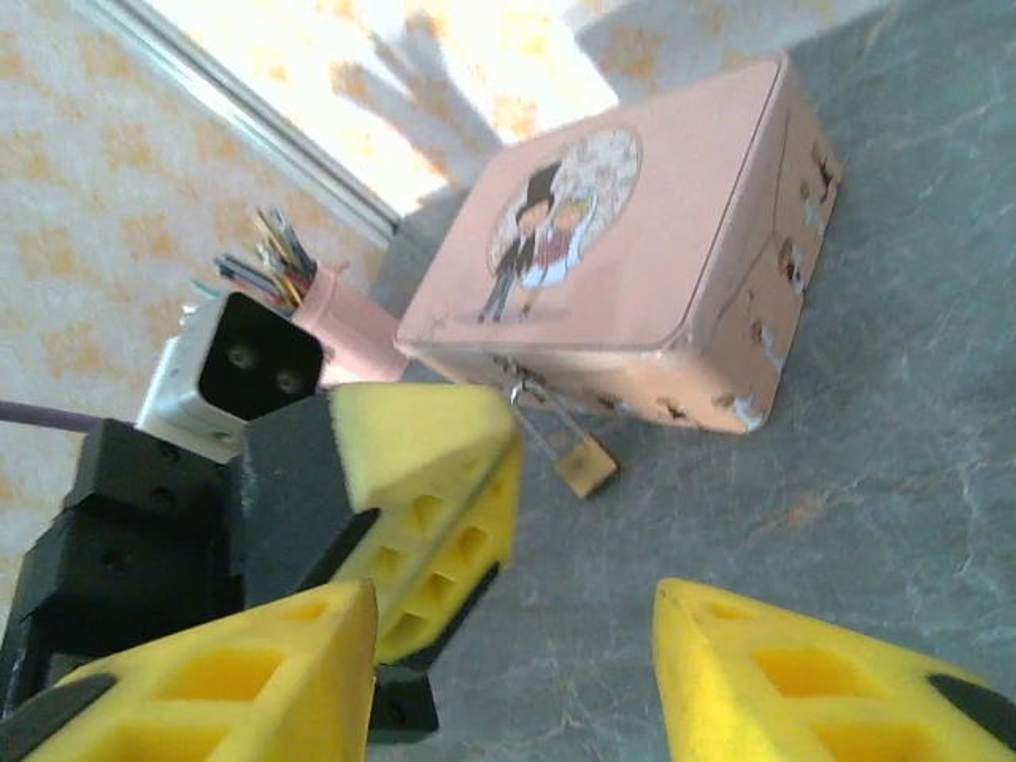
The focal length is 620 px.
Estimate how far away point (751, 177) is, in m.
0.282
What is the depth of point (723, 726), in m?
0.065
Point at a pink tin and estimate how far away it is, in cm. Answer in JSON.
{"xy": [635, 238], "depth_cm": 31.1}
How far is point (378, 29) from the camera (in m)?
0.590
